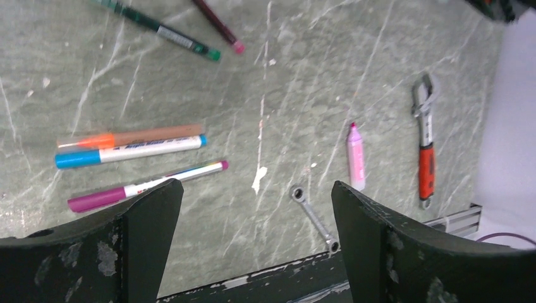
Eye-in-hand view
The pink highlighter at (356,158) sits 27.1 centimeters from the gripper's fingertips.
The gripper's remaining advance to be level with the silver wrench at (311,218) is 8.7 centimeters.
The red-handled wrench at (426,148) lies ahead of the gripper tips, along the gripper axis, by 23.3 centimeters.
Measured from the fingertips, the orange marker at (129,137) is 14.5 centimeters away.
The TCP must translate sideways to align with the silver wrench at (311,218), by 6.6 centimeters to the right.
The horizontal offset in the image from the tool tip to the red-handled wrench at (426,148) is 28.7 centimeters to the right.
